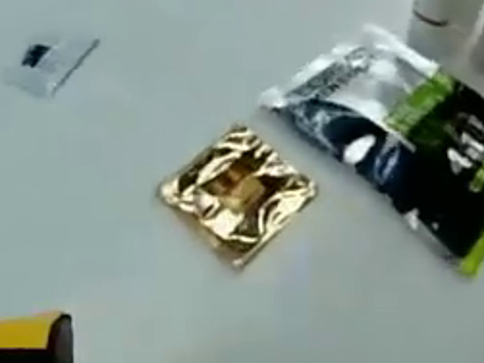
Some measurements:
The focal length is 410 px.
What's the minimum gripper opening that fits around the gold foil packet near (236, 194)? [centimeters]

About 6.0 cm, judging by the image.

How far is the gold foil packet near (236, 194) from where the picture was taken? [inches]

8.3 in or so.

